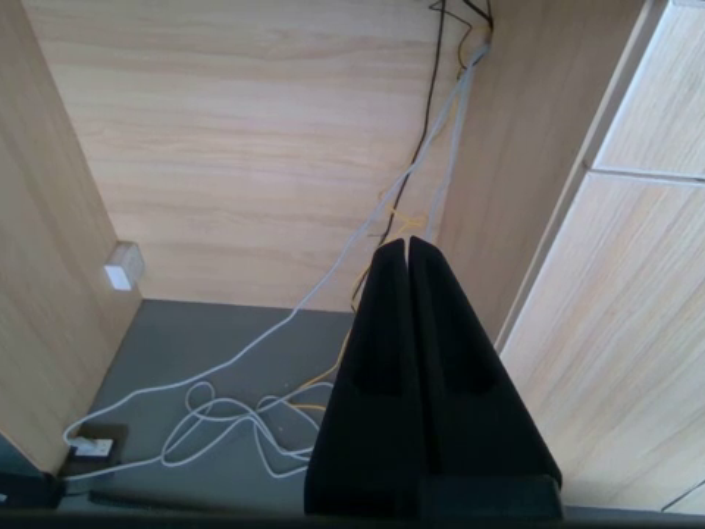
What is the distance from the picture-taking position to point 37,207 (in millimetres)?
893

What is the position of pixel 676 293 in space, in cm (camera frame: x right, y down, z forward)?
(34.0, 3.0, 49.7)

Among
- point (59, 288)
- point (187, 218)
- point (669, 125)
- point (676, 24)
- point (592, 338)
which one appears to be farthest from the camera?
point (187, 218)

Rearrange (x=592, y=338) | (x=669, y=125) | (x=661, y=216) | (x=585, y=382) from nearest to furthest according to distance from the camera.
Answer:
1. (x=669, y=125)
2. (x=661, y=216)
3. (x=592, y=338)
4. (x=585, y=382)

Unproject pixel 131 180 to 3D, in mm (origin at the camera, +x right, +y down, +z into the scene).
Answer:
(-461, -175, 1040)

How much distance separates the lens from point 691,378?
611 millimetres

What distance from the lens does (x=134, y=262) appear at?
1.17 m

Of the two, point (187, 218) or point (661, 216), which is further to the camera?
point (187, 218)

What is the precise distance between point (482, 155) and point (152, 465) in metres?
0.91

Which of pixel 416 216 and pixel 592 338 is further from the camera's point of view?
pixel 416 216

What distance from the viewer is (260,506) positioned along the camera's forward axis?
1.01m

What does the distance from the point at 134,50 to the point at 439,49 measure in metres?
0.51

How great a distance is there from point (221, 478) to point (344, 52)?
87.4 centimetres

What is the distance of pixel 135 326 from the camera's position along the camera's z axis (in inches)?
49.24

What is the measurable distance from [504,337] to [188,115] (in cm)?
70.1

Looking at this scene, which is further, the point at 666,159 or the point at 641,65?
the point at 666,159

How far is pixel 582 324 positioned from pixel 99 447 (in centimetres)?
100.5

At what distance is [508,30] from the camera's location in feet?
2.11

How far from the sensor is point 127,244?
1.16 metres

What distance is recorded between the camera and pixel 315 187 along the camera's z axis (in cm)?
102.0

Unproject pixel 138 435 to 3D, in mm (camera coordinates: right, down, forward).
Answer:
(-468, 377, 1083)

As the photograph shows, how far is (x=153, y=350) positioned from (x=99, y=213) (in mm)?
354

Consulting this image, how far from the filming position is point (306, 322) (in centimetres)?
128.1
